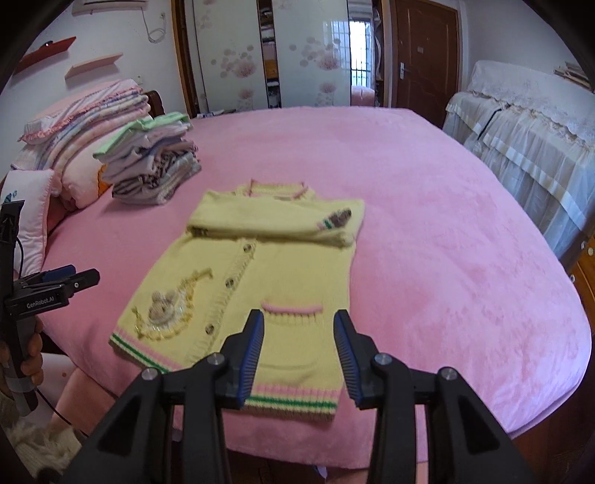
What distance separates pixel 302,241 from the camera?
Roughly 34.1 cm

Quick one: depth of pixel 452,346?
Roughly 20.7 cm

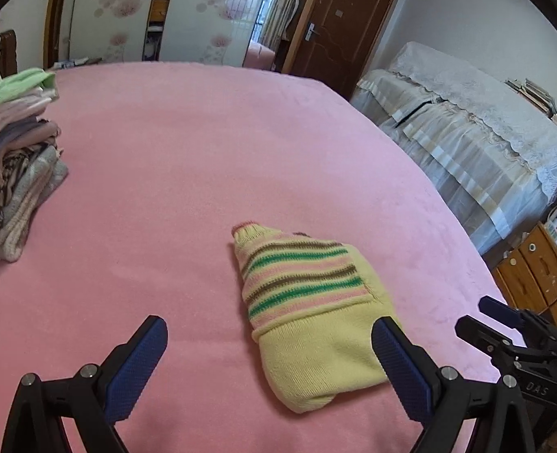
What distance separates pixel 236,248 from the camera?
Roughly 27.7 cm

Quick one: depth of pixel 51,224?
Roughly 25.1 cm

